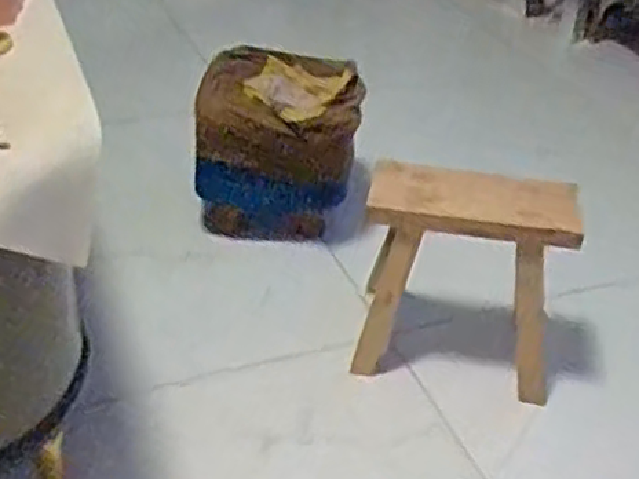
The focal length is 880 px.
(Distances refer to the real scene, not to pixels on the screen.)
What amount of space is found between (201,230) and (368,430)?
433mm

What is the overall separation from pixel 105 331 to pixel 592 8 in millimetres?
1403

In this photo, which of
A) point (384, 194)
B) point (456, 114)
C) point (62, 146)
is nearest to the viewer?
point (62, 146)

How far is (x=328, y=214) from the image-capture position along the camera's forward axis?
4.521 ft

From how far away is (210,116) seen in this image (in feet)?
4.339

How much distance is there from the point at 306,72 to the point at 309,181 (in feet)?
0.584

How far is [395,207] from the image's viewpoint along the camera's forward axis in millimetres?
1123

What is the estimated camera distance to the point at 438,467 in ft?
3.662

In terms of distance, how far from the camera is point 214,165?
1.357 m

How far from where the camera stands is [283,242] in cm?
137.6

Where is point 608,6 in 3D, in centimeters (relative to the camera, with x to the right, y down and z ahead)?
(64.8, -52.5, 198.2)

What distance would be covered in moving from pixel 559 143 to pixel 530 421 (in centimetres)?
107.7

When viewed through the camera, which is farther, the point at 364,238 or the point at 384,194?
the point at 364,238

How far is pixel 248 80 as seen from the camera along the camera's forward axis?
1.334 meters

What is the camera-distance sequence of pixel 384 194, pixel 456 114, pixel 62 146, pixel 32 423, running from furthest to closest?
1. pixel 456 114
2. pixel 384 194
3. pixel 32 423
4. pixel 62 146

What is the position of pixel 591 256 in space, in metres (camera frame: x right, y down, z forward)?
(0.606, 0.038, 1.964)

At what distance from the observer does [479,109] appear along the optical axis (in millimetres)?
2219

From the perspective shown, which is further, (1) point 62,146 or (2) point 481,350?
(2) point 481,350

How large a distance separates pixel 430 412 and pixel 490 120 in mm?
1186

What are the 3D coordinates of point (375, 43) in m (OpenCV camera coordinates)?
(0.147, -0.516, 2.309)

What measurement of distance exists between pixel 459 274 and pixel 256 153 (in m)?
0.374

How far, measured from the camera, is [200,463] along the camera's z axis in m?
1.076

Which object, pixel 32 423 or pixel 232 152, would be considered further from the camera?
pixel 232 152
